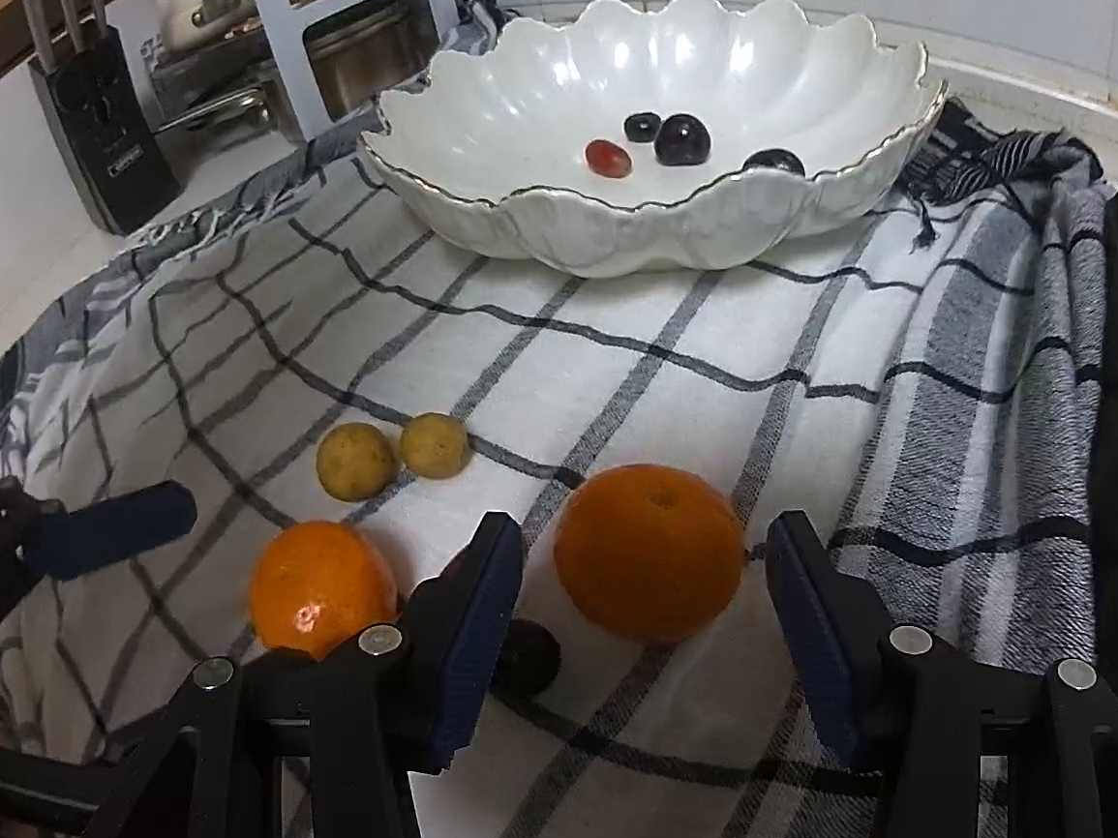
Is the orange at (648, 543) under 8 cm across? (Y/N)
Y.

does moving the dark grape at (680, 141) to the orange at (648, 543) mean bringing it closer to the camera or farther from the camera?
Closer.

To reach the orange at (648, 543), which vertical direction in the picture must the dark grape travel?
Down.

